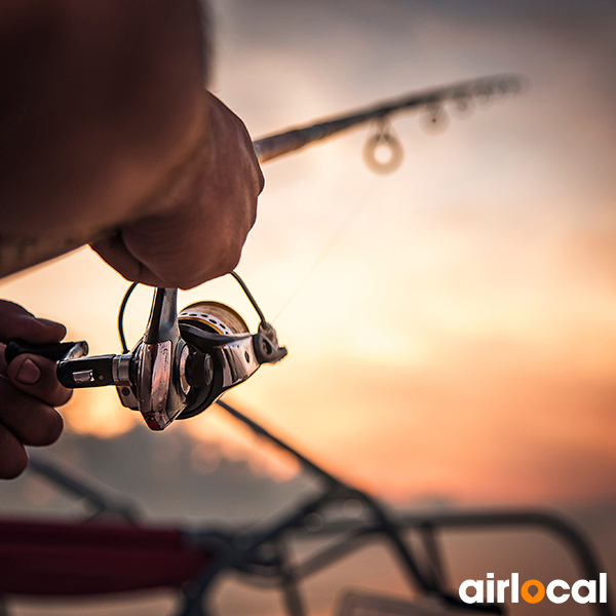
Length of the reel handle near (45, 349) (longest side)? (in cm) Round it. about 5 cm
